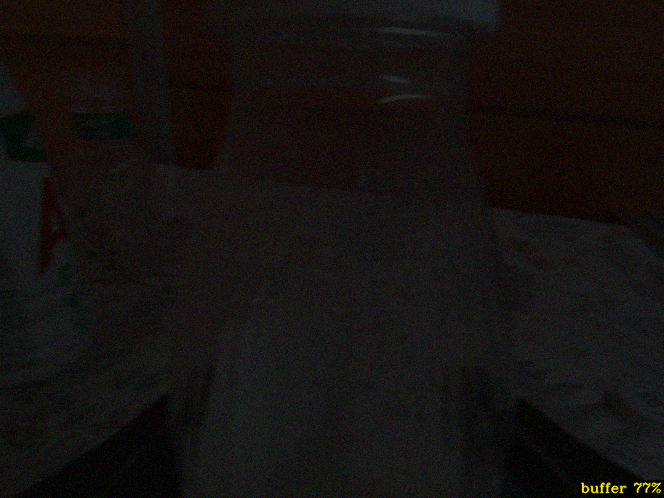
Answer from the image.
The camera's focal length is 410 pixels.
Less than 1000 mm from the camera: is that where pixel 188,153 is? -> Yes
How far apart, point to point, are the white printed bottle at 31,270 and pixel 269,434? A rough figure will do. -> Approximately 205 mm
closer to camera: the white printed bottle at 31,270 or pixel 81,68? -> The white printed bottle at 31,270
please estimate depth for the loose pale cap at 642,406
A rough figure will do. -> Approximately 227 mm
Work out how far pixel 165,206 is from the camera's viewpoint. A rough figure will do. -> Approximately 495 mm
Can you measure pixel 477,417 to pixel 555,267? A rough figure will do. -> Approximately 395 mm
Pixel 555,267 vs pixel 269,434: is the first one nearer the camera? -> No
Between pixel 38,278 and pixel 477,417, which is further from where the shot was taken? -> Pixel 38,278
